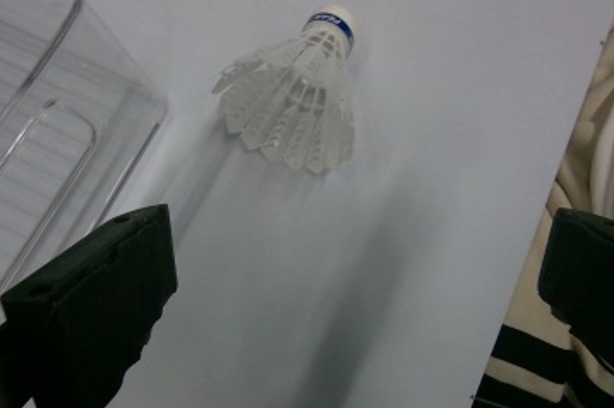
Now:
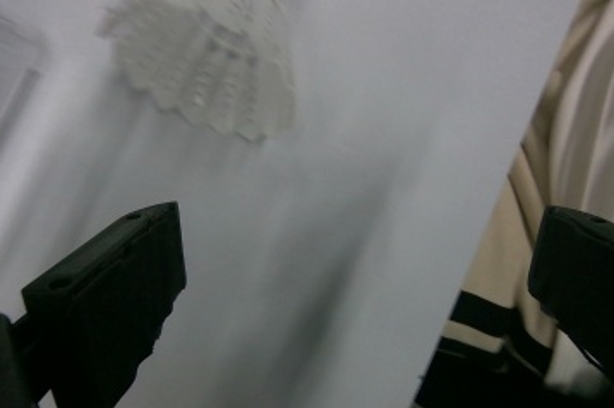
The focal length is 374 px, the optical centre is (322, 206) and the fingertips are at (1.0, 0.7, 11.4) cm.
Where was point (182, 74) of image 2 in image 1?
[265, 123]
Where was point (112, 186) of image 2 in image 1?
[204, 210]
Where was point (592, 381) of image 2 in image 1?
out of view
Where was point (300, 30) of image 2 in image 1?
[358, 87]
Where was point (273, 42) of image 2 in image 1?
[336, 97]
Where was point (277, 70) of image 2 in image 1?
[339, 114]
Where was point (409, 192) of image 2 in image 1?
[452, 221]
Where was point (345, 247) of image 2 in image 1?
[393, 269]
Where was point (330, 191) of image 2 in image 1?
[381, 217]
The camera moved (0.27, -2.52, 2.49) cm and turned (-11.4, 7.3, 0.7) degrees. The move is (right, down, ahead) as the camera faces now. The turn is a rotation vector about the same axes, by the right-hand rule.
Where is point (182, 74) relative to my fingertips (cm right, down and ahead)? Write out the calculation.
Match in image 1: (265, 123)
Lens distortion: small
Without the rotation = (265, 123) rotated by (11.4, -7.3, -0.7) degrees = (207, 37)
Parallax in y = 37 - 74 = -37 px
Pixels from centre = 37 - 206 = -169 px
Depth = (focal length × move down - pixels from centre × move ahead) / parallax = (374 × (-2.52) - (-169) × 2.49) / (-37) = (-942.48 - (-420.81)) / (-37) = -521.67 / (-37) = 14.1 cm
Right of the camera = (x - centre x) × depth / focal length = (182 - 322) × 14.1 / 374 = -5.3 cm
Down from the camera = (y - centre y) × depth / focal length = (74 - 206) × 14.1 / 374 = -5.0 cm
Offset = (right, down, depth) - fingertips = (-5.3, -5.0, 14.1) - (1.0, 0.7, 11.4) = (-6.3, -5.7, 2.7) cm
If I closed now, would that point be between the fingertips? no
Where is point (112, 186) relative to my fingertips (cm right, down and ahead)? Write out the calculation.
Match in image 1: (204, 210)
Lens distortion: small
Without the rotation = (204, 210) rotated by (11.4, -7.3, -0.7) degrees = (146, 135)
Parallax in y = 135 - 186 = -51 px
Pixels from centre = 135 - 206 = -71 px
Depth = (focal length × move down - pixels from centre × move ahead) / parallax = (374 × (-2.52) - (-71) × 2.49) / (-51) = (-942.48 - (-176.79)) / (-51) = -765.69 / (-51) = 15.0 cm
Right of the camera = (x - centre x) × depth / focal length = (112 - 322) × 15.0 / 374 = -8.4 cm
Down from the camera = (y - centre y) × depth / focal length = (186 - 206) × 15.0 / 374 = -0.8 cm
Offset = (right, down, depth) - fingertips = (-8.4, -0.8, 15.0) - (1.0, 0.7, 11.4) = (-9.4, -1.5, 3.6) cm
If I closed now, would that point be between the fingertips? no
